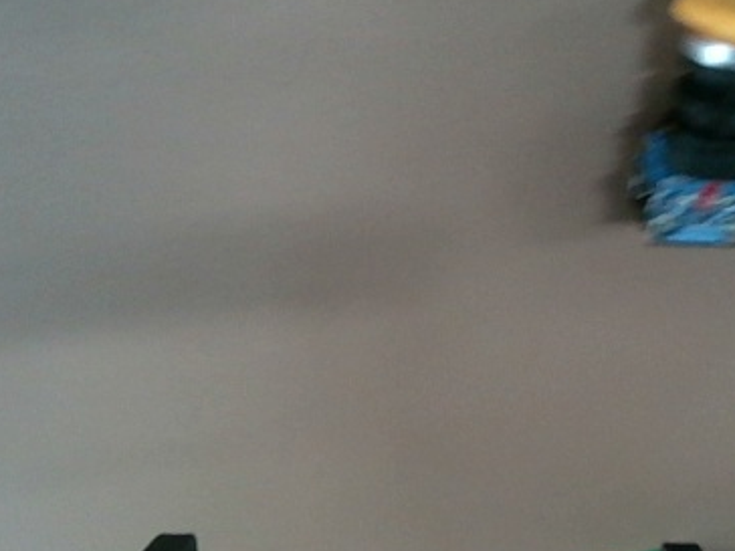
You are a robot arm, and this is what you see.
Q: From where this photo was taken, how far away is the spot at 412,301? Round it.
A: About 30 cm
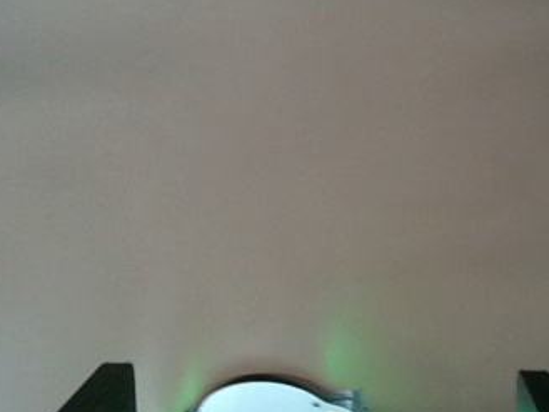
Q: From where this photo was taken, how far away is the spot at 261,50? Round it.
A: About 45 cm
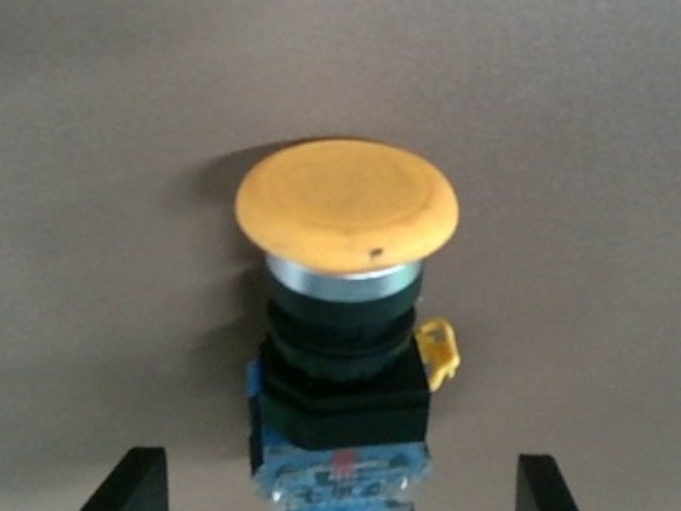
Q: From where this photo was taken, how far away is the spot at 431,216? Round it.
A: About 13 cm
